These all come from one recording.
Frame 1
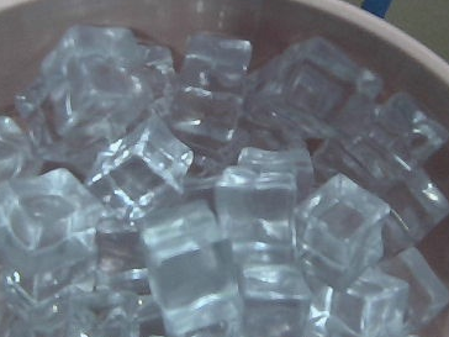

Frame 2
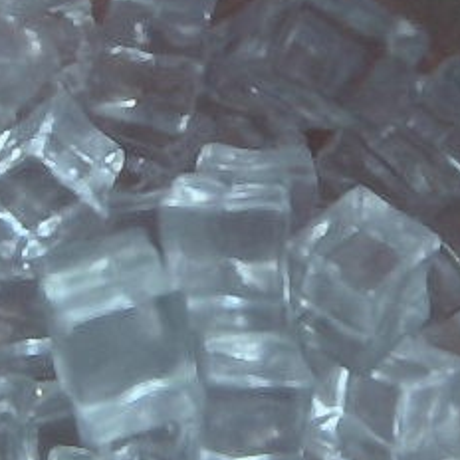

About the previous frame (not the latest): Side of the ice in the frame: right.
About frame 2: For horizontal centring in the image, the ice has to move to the left.
